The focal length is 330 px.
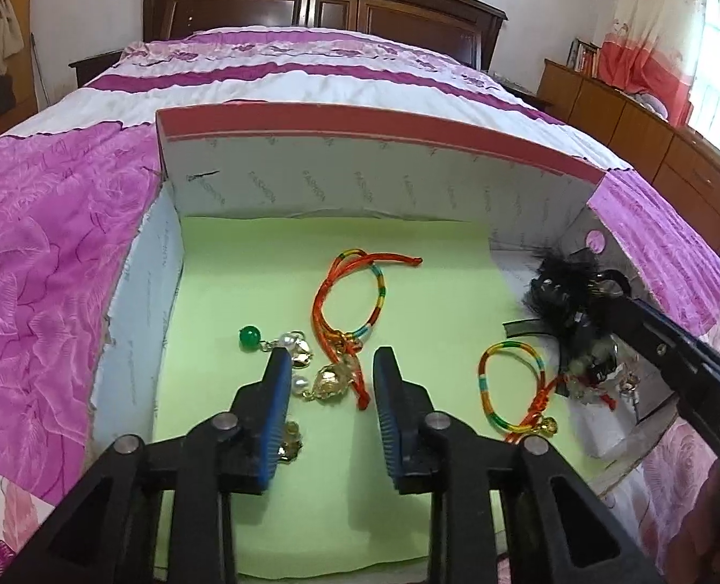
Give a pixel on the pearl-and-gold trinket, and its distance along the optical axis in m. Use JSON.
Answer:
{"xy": [319, 379], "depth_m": 0.134}

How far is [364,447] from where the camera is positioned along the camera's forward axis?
120 millimetres

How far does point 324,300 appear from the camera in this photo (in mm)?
164

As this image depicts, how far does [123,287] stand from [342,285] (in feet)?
0.356

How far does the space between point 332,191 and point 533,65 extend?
96.57 inches

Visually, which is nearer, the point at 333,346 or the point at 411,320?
the point at 333,346

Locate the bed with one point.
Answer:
(13,258)

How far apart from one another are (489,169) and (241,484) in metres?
0.184

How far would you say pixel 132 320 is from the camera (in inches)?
3.86

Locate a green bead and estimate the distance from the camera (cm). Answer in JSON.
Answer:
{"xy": [249, 337], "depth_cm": 13.6}

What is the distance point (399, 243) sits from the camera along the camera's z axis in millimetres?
194

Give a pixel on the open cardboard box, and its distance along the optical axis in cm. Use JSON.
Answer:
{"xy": [362, 172], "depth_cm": 15.8}

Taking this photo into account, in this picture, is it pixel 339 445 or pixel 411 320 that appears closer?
pixel 339 445

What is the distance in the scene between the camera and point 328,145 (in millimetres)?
142

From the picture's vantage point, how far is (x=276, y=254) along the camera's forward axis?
17.2cm

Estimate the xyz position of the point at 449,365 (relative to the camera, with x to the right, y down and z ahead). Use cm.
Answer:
(4.4, 3.5, 15.3)

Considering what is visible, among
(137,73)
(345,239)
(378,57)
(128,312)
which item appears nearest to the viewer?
(128,312)

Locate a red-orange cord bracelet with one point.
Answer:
[351,290]

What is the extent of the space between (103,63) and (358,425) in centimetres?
181.9

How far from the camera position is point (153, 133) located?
0.271 m

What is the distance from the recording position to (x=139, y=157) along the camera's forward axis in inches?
7.99

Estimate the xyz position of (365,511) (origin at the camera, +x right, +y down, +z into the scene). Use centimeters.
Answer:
(0.4, 8.1, 10.2)

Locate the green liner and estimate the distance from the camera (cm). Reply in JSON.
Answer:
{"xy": [254, 269], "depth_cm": 16.8}
